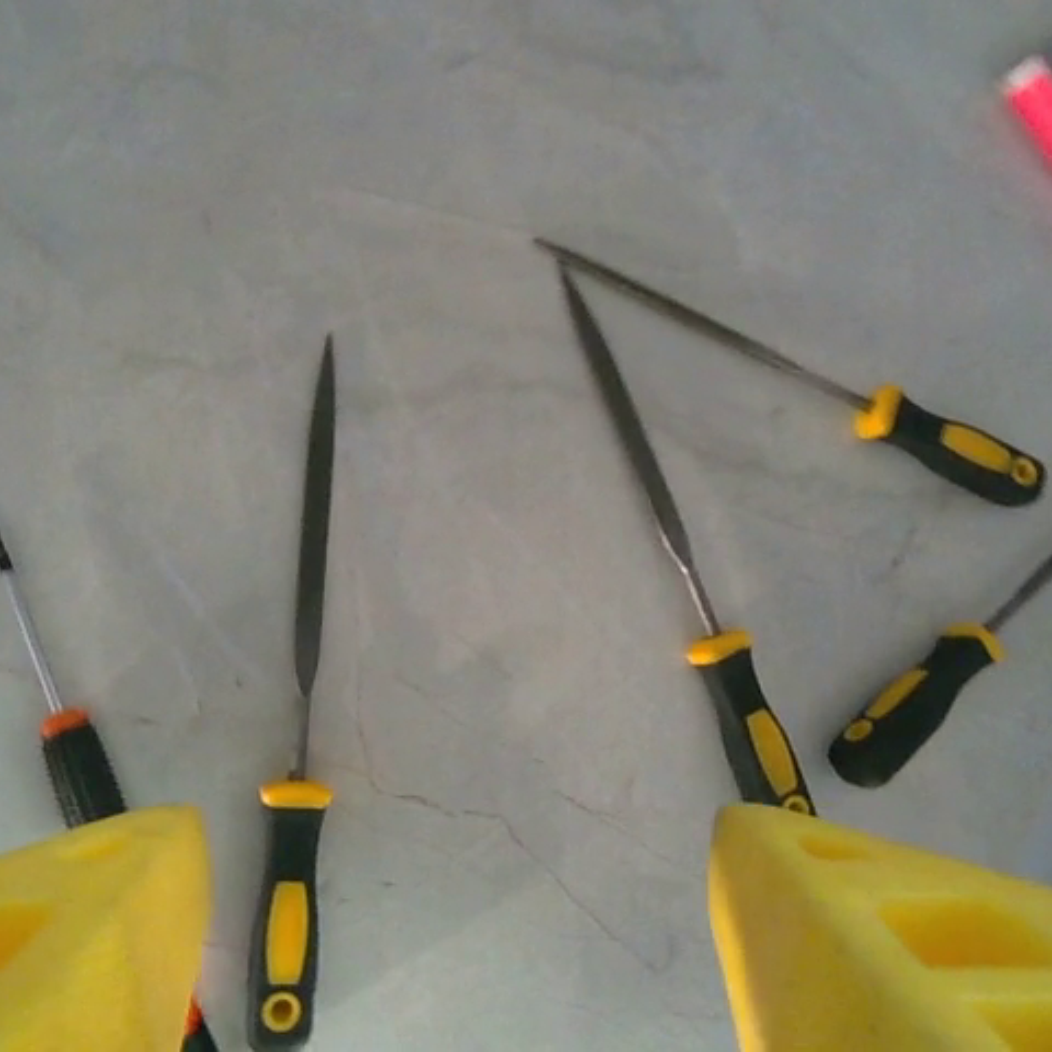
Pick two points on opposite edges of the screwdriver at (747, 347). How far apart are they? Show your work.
Real span ≈ 16.8 cm
Opposite edges: (538, 245), (1039, 491)
Span in the image = √((1039 - 538)² + (491 - 245)²) = 558 px
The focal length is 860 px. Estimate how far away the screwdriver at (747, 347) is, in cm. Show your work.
Distance = focal length · real span / span in the image = 860 · 16.8 / 558 = 25.9 cm
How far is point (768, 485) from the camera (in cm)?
25.3
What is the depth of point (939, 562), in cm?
26.3
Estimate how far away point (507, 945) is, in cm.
22.1
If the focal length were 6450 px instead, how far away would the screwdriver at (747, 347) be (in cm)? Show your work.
Distance = focal length · real span / span in the image = 6450 · 16.8 / 558 = 194.2 cm
